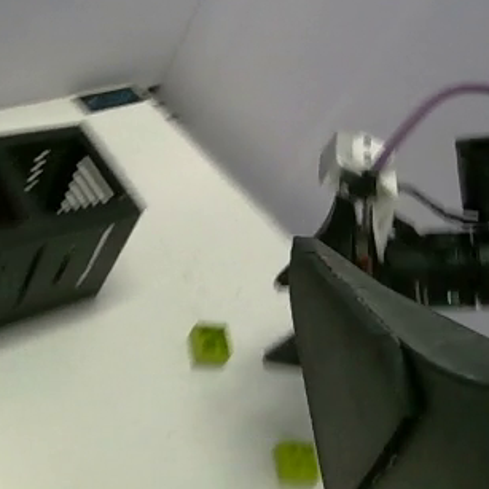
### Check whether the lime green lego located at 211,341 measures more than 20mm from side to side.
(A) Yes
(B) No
A

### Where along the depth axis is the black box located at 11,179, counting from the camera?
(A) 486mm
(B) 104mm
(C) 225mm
A

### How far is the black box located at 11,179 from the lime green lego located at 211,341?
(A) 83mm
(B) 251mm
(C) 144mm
B

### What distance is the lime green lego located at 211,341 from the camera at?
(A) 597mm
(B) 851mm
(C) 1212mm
A

